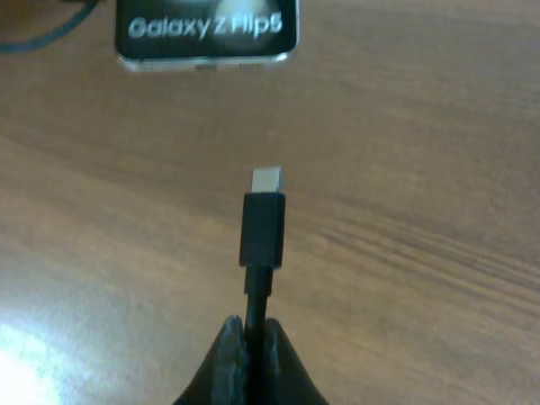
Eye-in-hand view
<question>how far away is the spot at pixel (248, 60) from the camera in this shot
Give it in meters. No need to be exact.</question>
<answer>0.14 meters</answer>
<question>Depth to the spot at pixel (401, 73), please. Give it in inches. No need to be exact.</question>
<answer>14 inches</answer>
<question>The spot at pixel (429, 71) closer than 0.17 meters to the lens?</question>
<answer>no</answer>
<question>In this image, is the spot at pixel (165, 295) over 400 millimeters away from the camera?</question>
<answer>no</answer>
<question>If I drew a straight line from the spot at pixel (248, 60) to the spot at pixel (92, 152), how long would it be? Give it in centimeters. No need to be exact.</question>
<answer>31 centimeters</answer>
